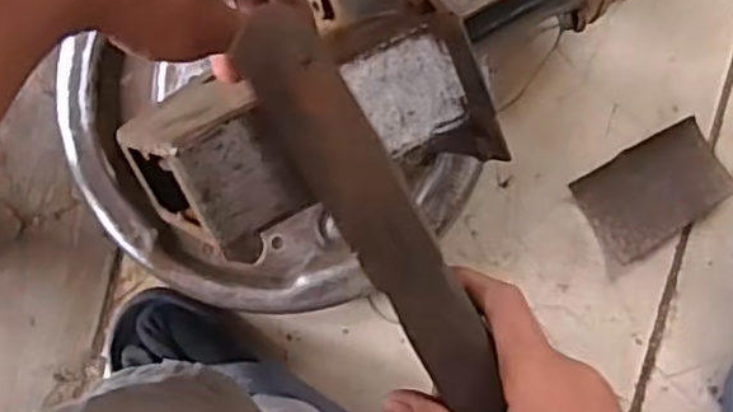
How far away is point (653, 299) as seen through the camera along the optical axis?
604mm

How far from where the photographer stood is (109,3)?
0.991ft

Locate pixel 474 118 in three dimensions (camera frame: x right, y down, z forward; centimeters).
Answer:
(5.2, -4.2, 38.8)

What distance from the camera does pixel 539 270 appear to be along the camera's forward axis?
607 mm

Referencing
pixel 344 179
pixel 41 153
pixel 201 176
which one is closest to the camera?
pixel 344 179

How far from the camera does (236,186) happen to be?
361 millimetres

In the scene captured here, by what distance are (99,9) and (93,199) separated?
1.057 ft

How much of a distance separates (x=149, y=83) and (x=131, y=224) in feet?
0.340

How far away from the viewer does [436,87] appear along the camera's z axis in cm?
38.0

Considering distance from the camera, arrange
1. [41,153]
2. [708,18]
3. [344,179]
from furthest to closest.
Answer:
[41,153], [708,18], [344,179]

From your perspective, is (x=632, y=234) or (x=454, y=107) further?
(x=632, y=234)

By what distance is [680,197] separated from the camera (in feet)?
1.934

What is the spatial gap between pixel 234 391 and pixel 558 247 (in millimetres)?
268

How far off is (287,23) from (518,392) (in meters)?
0.169

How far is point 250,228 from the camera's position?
0.366 m

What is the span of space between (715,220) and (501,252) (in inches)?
6.30

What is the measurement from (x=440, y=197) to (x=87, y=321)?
301 millimetres

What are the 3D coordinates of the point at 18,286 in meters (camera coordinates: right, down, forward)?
(-0.274, 0.064, 0.658)

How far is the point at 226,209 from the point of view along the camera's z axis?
36.4 cm

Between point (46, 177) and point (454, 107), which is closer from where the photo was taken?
point (454, 107)

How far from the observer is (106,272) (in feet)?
2.119

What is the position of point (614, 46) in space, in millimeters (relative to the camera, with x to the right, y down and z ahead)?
(180, -116, 584)
